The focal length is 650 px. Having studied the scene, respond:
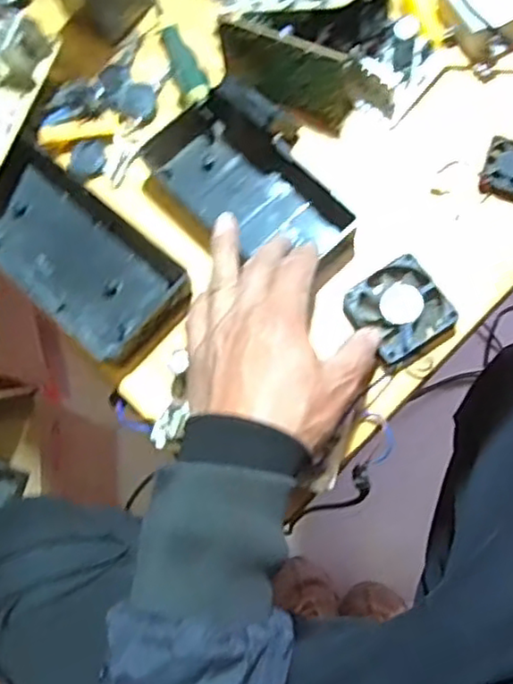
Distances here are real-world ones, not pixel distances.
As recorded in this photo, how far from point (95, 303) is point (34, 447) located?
0.327 m

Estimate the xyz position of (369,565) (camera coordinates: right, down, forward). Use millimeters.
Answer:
(163, 321, 898)

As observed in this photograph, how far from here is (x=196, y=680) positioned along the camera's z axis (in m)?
0.276

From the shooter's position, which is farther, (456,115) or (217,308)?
(456,115)

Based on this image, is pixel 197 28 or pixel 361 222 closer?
pixel 361 222

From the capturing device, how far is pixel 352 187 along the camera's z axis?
0.487 meters

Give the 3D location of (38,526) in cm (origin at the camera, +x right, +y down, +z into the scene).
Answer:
(-16.2, 13.9, 49.1)

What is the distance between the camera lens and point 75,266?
482mm

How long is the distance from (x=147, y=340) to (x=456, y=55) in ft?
1.031

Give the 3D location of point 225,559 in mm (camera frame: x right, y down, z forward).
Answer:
(-14, 103, 302)

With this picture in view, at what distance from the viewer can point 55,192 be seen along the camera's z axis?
502 millimetres

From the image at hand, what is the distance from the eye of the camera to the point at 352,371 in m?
0.376

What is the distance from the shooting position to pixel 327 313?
1.506 feet

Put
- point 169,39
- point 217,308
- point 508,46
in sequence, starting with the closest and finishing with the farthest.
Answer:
point 217,308
point 508,46
point 169,39

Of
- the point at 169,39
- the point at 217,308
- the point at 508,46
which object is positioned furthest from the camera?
the point at 169,39

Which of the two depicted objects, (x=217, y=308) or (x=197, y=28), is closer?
(x=217, y=308)

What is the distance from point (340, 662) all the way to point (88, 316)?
1.026ft

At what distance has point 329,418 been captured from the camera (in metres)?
0.356

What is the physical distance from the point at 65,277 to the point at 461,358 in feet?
2.282

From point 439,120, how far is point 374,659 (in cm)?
40.6

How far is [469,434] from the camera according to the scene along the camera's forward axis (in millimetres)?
669

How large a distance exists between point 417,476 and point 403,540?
0.308 feet

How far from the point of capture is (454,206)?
474mm
